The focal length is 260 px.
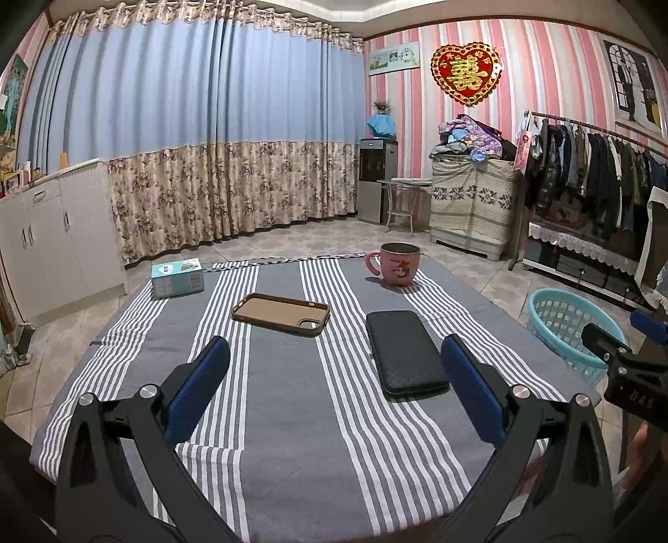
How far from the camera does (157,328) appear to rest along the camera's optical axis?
330 millimetres

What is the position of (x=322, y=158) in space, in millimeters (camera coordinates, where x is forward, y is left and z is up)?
(2822, 131, 1246)

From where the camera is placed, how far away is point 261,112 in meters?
2.183

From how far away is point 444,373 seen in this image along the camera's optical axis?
25.2 cm

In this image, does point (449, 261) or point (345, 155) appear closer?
point (449, 261)

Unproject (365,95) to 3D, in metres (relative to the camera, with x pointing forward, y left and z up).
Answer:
(2.892, -0.424, 2.267)

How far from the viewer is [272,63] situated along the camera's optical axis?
2.020m

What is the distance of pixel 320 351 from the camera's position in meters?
0.319

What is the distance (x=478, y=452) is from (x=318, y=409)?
165mm

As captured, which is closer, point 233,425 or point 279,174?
point 233,425

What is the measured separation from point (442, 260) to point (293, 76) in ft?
7.939

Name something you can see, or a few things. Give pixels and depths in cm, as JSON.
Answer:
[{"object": "small teal box", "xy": [177, 277], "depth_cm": 42.7}, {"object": "pink mug", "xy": [396, 264], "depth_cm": 46.7}, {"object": "desk", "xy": [292, 438], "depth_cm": 19.7}, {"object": "brown phone case", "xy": [280, 313], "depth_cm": 39.7}, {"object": "black wallet", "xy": [405, 353], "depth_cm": 29.2}]

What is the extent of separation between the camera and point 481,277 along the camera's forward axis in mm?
1643

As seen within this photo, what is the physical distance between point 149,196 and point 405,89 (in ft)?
9.774

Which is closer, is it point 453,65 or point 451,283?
point 451,283

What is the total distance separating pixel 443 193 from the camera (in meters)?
2.152

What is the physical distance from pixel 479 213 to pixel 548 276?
841 millimetres

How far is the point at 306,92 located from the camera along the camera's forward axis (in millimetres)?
2397
